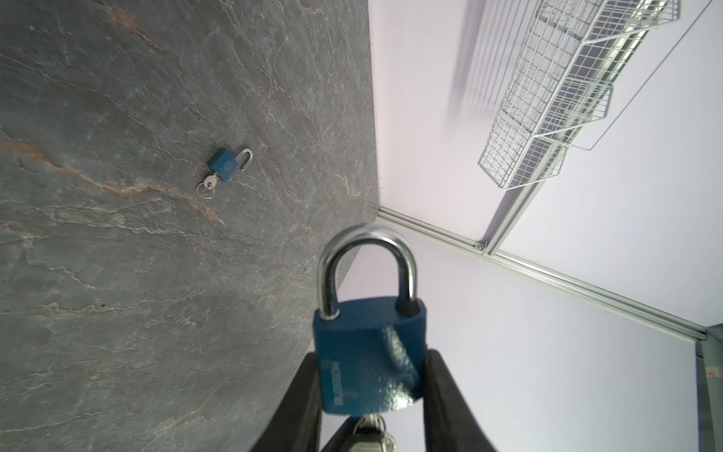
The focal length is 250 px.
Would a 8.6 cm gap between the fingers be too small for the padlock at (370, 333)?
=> No
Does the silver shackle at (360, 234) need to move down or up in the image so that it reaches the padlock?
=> Down
